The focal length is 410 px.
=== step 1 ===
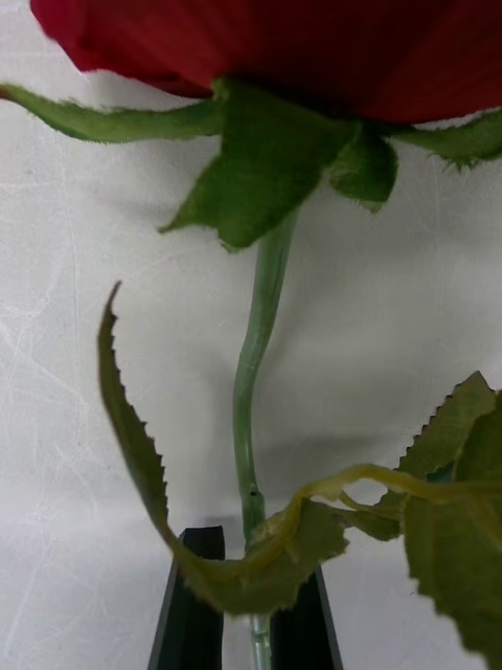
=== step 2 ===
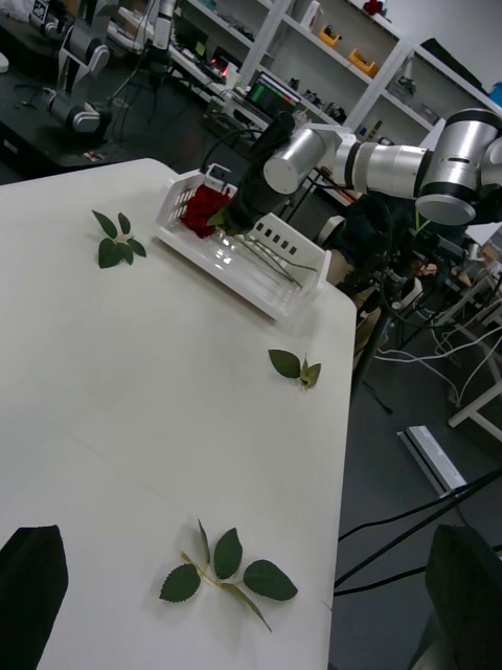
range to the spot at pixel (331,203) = 206.6 inches
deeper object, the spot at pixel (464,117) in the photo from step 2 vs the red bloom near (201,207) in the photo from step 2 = the red bloom near (201,207) in the photo from step 2
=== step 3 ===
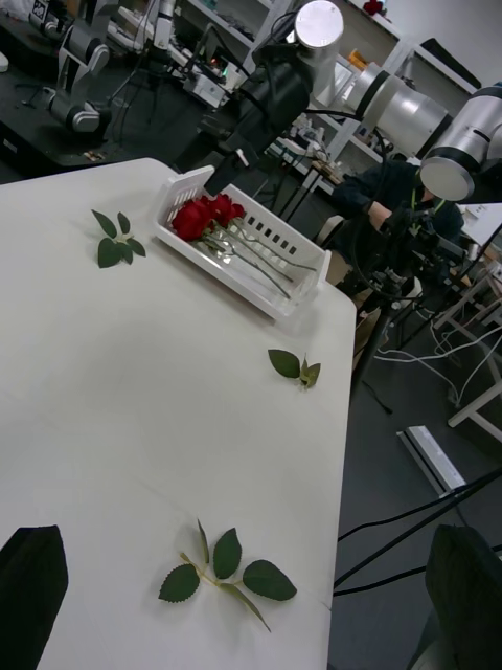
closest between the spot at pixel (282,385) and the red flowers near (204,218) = the spot at pixel (282,385)
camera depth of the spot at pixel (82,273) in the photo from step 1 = 3.6 inches
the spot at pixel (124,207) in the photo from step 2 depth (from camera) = 34.3 inches
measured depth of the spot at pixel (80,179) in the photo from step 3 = 33.6 inches
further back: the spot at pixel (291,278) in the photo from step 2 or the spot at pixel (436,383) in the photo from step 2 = the spot at pixel (436,383) in the photo from step 2
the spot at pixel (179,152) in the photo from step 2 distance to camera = 145.1 inches
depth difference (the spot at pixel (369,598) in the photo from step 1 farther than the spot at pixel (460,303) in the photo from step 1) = 0.9 inches
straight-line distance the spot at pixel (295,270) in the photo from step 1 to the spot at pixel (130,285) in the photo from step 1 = 1.5 inches
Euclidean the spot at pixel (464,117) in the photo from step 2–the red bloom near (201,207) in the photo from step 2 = 20.9 inches
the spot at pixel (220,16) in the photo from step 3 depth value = 202.3 inches
